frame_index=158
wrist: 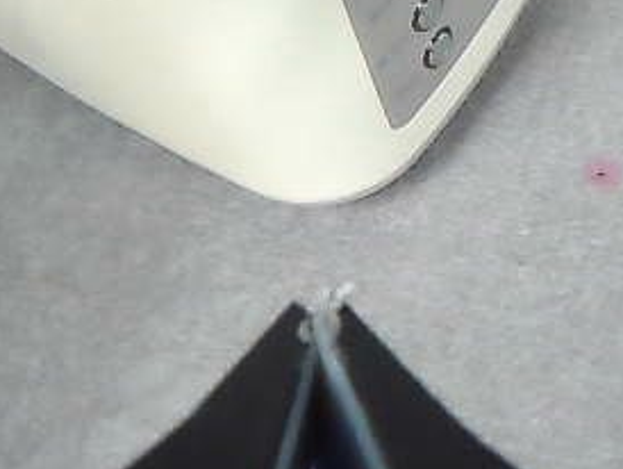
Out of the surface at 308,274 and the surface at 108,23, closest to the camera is the surface at 108,23.
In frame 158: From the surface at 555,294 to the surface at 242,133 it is 4.7 in.
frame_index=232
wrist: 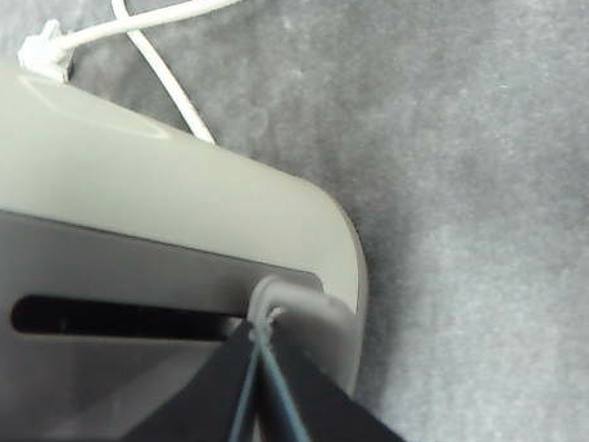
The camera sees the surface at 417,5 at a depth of 9.3 in.
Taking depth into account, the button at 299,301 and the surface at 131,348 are 1.9 in apart.
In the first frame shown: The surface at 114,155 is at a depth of 16.0 in.
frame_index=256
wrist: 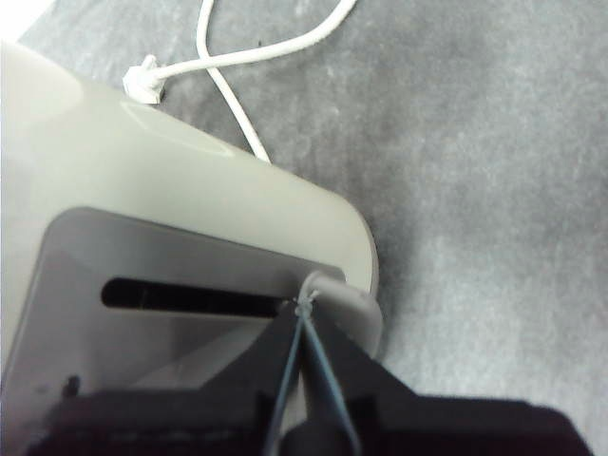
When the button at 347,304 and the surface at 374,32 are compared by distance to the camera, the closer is the button at 347,304.
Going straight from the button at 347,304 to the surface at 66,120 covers 4.1 in.
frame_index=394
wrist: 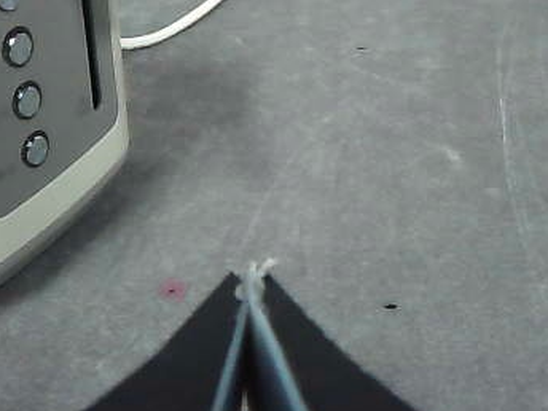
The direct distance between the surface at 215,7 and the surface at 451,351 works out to 14.0 in.
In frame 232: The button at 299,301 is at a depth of 6.1 in.
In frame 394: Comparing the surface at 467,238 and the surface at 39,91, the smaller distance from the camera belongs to the surface at 39,91.
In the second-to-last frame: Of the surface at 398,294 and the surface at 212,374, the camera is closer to the surface at 212,374.
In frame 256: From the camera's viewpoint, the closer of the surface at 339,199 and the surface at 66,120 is the surface at 66,120.
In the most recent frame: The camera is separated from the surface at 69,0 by 10.2 in.
